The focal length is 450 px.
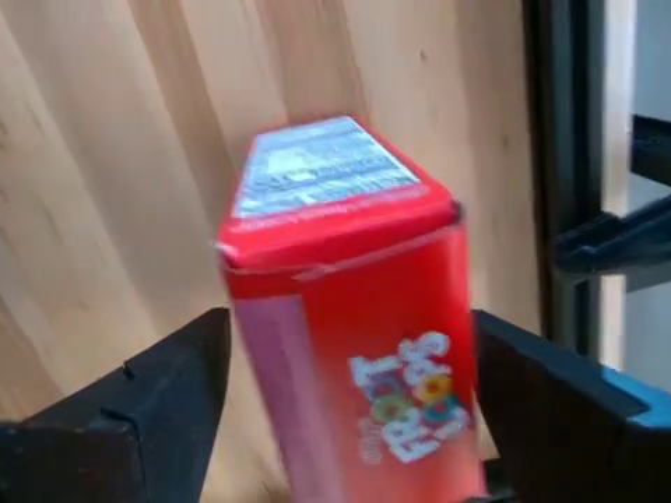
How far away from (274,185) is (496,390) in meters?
0.06

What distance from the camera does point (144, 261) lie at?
199 mm

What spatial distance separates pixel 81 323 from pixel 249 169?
14.1 centimetres

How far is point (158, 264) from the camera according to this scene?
200 millimetres

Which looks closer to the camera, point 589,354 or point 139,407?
point 139,407

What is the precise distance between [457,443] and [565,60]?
0.15 m

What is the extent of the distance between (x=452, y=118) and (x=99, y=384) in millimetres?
168

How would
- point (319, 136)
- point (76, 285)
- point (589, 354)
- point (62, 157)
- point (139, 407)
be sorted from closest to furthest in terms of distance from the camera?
point (139, 407) → point (319, 136) → point (62, 157) → point (76, 285) → point (589, 354)

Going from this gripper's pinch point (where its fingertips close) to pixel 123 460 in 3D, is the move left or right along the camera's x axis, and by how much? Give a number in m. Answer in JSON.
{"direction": "left", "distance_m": 0.031}

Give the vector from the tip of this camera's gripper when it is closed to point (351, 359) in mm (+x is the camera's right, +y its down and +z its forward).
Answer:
(-2, 1, -26)

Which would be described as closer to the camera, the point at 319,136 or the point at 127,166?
the point at 319,136

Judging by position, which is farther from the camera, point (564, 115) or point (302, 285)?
point (564, 115)

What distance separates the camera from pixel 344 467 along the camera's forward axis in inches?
3.71

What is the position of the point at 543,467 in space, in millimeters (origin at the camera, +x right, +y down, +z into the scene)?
(35, 37, 78)

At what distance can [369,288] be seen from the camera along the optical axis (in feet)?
0.26

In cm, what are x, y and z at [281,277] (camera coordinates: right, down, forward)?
(-0.9, 0.4, 7.6)

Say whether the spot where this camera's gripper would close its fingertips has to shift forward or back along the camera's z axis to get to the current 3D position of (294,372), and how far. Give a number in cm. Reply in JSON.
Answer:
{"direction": "back", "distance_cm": 2.5}

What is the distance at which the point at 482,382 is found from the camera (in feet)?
0.32

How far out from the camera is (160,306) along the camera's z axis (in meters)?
0.21

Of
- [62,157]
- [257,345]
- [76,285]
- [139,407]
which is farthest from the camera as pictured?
[76,285]

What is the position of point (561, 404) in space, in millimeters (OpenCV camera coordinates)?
(36, 24, 73)

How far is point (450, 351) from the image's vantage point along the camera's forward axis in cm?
8.7

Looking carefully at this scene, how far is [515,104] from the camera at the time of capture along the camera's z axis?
19.1cm

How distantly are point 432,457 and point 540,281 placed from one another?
0.509 ft

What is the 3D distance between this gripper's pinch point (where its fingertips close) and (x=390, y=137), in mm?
106

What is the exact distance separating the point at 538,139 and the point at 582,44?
0.128 ft

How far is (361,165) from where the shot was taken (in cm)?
10.3
